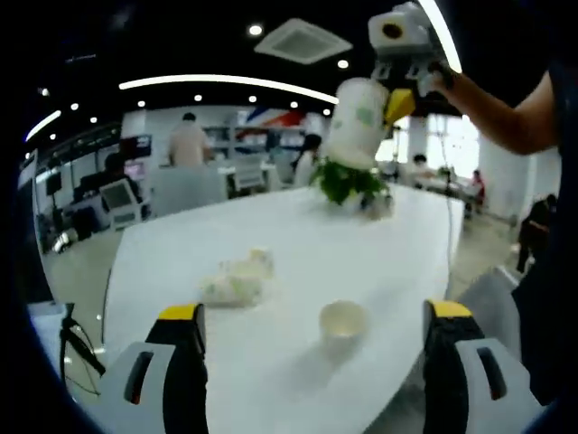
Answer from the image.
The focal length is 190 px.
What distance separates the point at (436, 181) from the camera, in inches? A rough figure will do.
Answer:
~113 inches
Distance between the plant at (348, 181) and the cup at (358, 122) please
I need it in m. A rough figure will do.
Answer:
~0.71 metres
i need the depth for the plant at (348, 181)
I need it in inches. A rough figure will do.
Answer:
~34 inches
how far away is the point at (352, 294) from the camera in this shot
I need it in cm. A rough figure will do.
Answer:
~43 centimetres
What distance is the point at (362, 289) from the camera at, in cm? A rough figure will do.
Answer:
~44 centimetres
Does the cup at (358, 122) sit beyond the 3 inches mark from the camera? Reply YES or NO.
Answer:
YES
